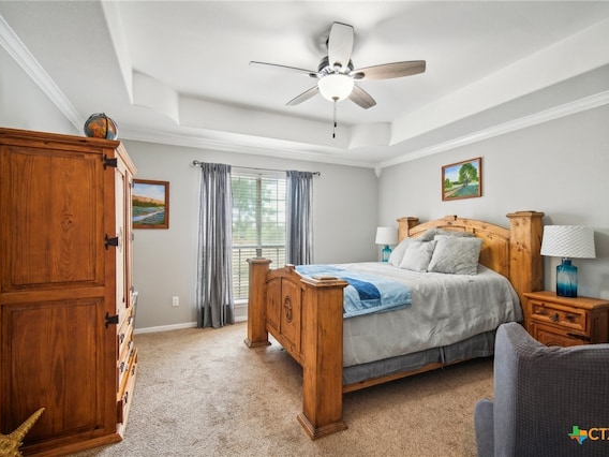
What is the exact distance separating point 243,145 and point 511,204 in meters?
3.37

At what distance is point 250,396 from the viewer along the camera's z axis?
241 cm

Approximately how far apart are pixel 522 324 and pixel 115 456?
3420 mm

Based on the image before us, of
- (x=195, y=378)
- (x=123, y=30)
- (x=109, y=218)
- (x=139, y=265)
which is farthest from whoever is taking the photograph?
(x=139, y=265)

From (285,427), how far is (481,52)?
3173 mm

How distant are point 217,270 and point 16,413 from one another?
2.51 metres

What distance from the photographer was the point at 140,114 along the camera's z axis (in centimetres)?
321

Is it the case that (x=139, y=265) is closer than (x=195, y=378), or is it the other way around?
(x=195, y=378)

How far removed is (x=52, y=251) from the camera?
5.79 ft

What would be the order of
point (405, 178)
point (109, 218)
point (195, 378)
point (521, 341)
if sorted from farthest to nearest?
point (405, 178) > point (195, 378) > point (109, 218) > point (521, 341)

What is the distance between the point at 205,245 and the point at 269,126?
5.75 ft

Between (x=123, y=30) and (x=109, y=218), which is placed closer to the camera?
(x=109, y=218)

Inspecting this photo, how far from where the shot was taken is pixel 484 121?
321 cm

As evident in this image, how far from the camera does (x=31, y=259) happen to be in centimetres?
173

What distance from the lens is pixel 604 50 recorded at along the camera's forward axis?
2.06 metres

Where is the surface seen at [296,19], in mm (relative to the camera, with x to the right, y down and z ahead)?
(-52, -1445, 2141)

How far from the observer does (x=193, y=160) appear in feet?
13.6

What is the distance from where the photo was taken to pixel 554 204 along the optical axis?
289 cm

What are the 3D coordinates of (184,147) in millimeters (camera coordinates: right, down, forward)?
(-1555, -1059, 4107)

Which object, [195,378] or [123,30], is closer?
[123,30]

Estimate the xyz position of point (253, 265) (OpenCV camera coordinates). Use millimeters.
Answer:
(-546, 402, 3373)

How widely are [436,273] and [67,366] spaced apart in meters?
3.04

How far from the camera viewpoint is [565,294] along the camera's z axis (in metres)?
2.57
